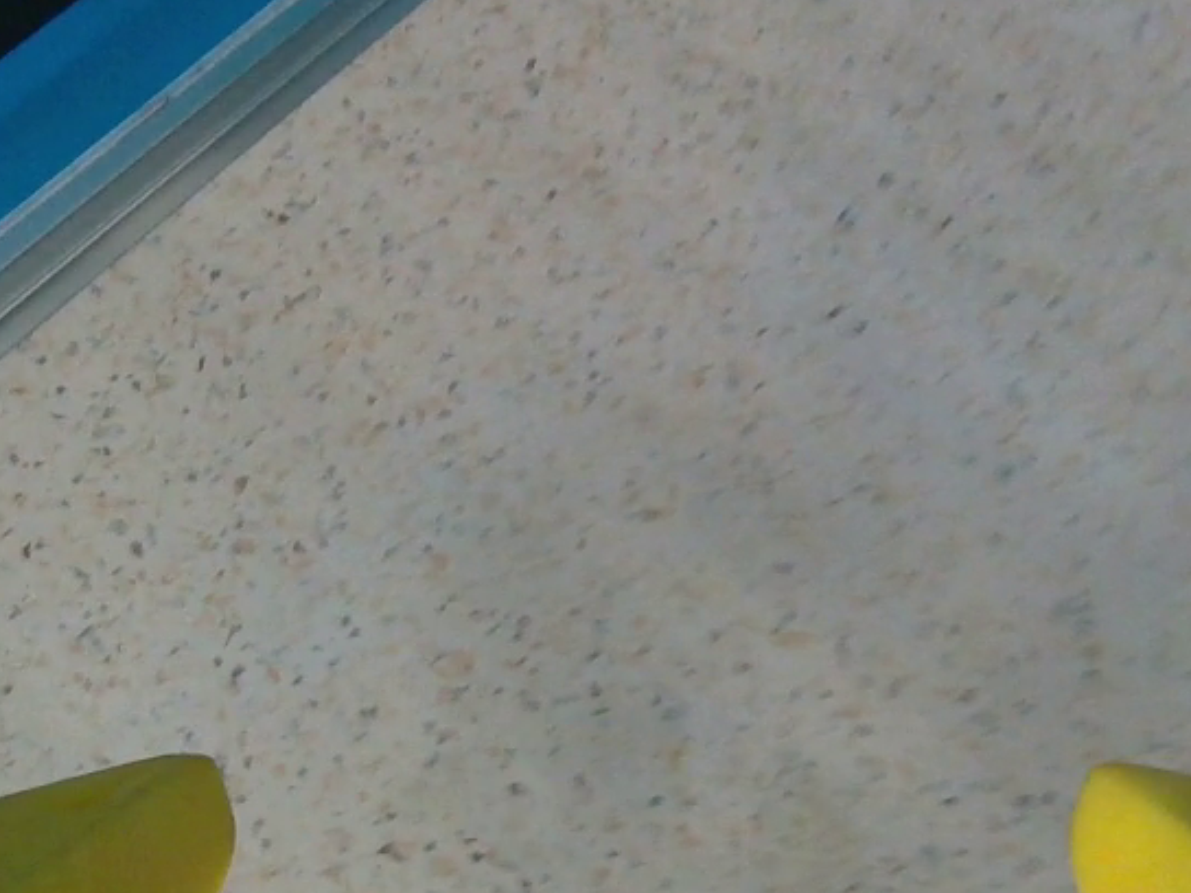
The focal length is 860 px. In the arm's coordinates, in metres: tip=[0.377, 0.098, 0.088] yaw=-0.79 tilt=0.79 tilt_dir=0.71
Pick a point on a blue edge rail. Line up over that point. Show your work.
Blue edge rail: at (132, 103)
Where the gripper would land: (623, 793)
Gap right in the image: about -0.130 m
Gap up in the image: about 0.170 m
Image right, in the arm's axes = (cos(yaw), sin(yaw)) = (cos(-0.79), sin(-0.79)) = (0.704, -0.710)
Image up, in the arm's axes = (-sin(yaw), cos(yaw)) = (0.710, 0.704)
Move = gap right * image right + gap up * image up = -0.130 * (0.704, -0.710) + 0.170 * (0.710, 0.704) = (0.029, 0.212) m
Goal = tip + move = (0.377, 0.098) + (0.029, 0.212) = (0.406, 0.310) m
Distance to move = sqrt(0.029^2 + 0.212^2) = 0.214 m
Lined up already (within 0.02 m)? 0.214 >= 0.02, so no
